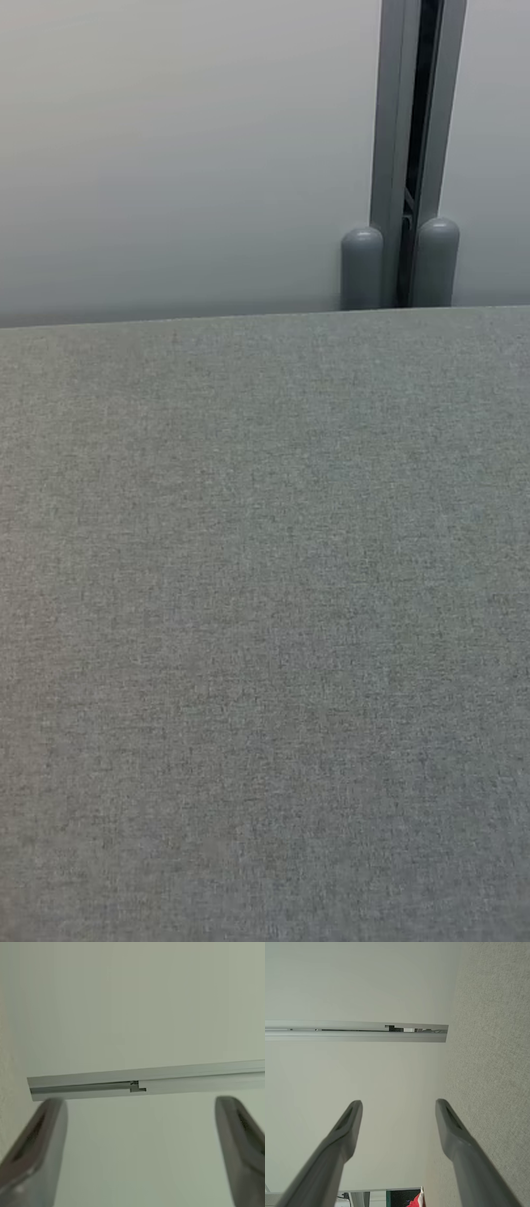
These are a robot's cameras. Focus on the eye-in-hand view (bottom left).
Prompt: Let me know the depth of the surface at <35, 945>. Use cm.
Response: 58.0

Prompt: Find the depth of the surface at <56, 962>. Use cm.
Response: 58.7

Prompt: How far off is the surface at <104, 942> from the surface at <35, 945> in cm?
Response: 10.7

